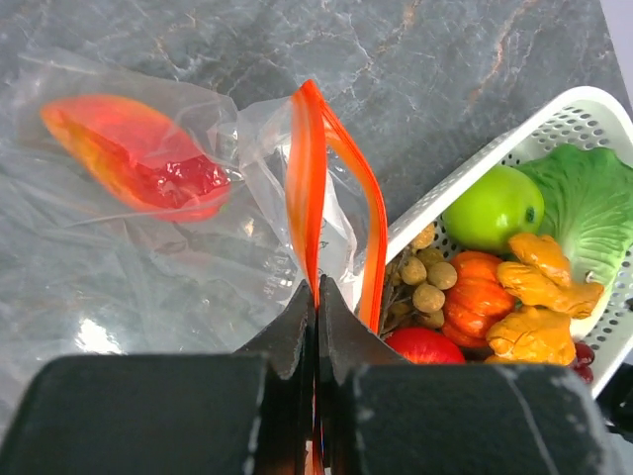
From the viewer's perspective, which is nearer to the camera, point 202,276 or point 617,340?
point 202,276

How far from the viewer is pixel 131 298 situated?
0.900 ft

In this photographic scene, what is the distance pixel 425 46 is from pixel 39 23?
1.000ft

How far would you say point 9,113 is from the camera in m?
0.243

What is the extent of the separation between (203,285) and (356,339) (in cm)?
22.6

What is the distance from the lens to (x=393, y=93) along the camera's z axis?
0.350m

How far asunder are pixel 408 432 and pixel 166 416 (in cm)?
1.9

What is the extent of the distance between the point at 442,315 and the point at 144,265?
229 millimetres

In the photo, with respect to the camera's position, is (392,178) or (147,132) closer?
(147,132)

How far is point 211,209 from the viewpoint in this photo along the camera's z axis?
11.52 inches

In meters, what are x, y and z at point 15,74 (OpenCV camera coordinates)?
(-0.195, -0.104, 0.243)

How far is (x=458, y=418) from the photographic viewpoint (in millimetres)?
31

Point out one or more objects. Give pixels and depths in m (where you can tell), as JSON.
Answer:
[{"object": "orange-red zipper", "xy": [307, 168]}, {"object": "red-yellow mango", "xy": [133, 158], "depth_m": 0.263}]

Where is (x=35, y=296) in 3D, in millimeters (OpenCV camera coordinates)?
(-189, 38, 252)

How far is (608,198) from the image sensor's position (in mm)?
326

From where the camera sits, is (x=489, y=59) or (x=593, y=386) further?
(x=489, y=59)

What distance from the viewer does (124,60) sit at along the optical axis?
0.266 metres

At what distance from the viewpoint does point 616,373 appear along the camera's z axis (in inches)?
15.26
